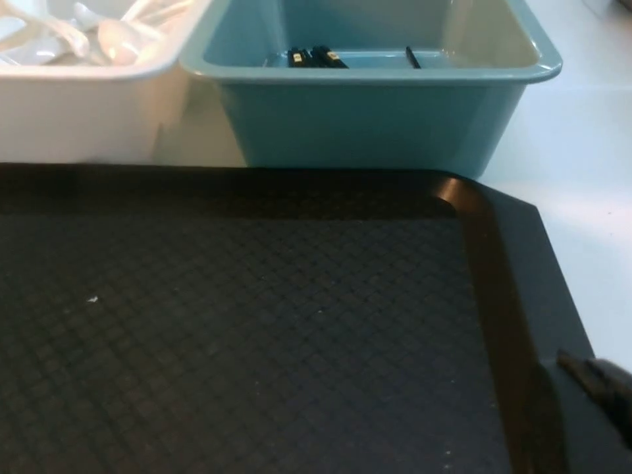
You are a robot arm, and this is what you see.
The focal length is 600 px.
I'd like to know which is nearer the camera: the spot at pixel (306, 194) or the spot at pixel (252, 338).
The spot at pixel (252, 338)

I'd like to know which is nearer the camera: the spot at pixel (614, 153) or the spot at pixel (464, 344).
The spot at pixel (464, 344)

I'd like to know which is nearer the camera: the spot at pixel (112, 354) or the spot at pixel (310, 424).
The spot at pixel (310, 424)

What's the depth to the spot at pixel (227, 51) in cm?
43.9 centimeters

